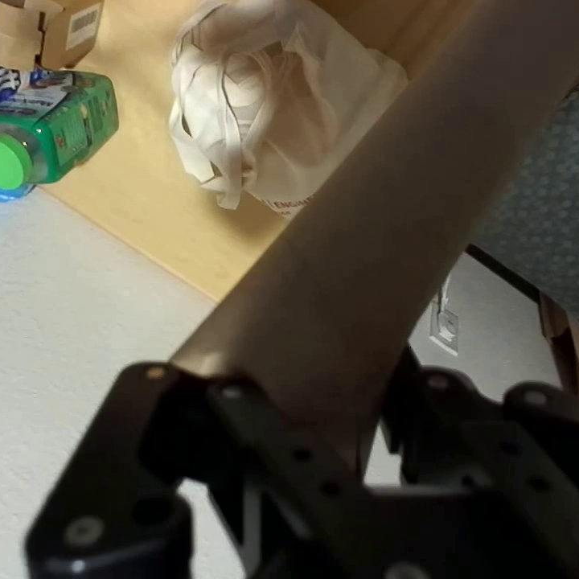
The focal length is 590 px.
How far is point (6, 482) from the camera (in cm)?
63.0
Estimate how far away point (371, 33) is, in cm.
62.4
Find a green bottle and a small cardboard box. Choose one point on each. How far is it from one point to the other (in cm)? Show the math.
Green bottle: pixel (50, 125), depth: about 63.5 cm
Small cardboard box: pixel (43, 29), depth: about 60.6 cm
Gap across the image: about 9.1 cm
Depth gap = 63.5 - 60.6 = 2.9 cm
Straight-line distance = sqrt(gap across the image^2 + depth gap^2) = sqrt(9.1^2 + 2.9^2) = 9.6 cm
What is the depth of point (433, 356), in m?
1.17
